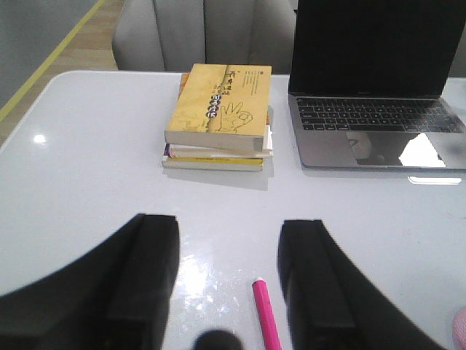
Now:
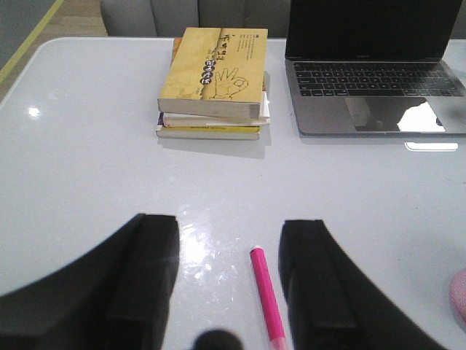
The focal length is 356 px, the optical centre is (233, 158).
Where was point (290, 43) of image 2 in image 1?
[293, 79]
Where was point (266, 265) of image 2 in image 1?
[268, 297]
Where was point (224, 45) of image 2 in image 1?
[230, 81]
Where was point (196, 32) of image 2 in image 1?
[203, 68]
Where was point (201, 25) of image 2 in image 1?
[207, 61]
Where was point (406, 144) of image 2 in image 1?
[408, 178]
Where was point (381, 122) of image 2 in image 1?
[382, 156]
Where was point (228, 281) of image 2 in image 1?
[230, 313]
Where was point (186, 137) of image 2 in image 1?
[191, 167]
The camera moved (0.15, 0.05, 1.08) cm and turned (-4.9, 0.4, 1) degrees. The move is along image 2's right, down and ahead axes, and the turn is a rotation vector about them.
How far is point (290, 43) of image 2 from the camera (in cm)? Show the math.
Same point in image 1: (293, 79)
Lens distortion: small
Corrected for the turn = (293, 79) rotated by (4.9, -0.4, -1) degrees = (290, 45)
Shift in y = 45 - 43 = 2 px, too small to triangulate
Depth ≈ 66.2 cm
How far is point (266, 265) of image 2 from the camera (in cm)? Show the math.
Same point in image 1: (268, 297)
Lens distortion: small
Corrected for the turn = (268, 297) rotated by (4.9, -0.4, -1) degrees = (267, 262)
Shift in y = 262 - 265 = -3 px, too small to triangulate
Depth ≈ 38.5 cm
